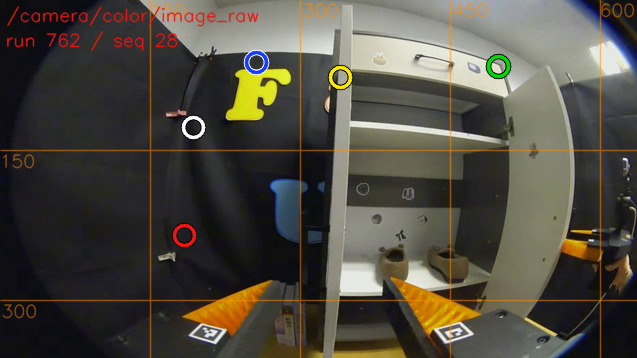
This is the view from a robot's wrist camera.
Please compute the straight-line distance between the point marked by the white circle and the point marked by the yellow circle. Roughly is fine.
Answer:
0.93m.
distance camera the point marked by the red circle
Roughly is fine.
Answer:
0.85m.
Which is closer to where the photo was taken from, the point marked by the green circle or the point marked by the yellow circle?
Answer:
The point marked by the yellow circle.
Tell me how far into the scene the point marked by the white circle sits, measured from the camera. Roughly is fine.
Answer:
0.89m.
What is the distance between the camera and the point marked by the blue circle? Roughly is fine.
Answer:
0.98m.
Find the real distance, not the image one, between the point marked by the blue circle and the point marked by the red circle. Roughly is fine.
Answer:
1.05m.
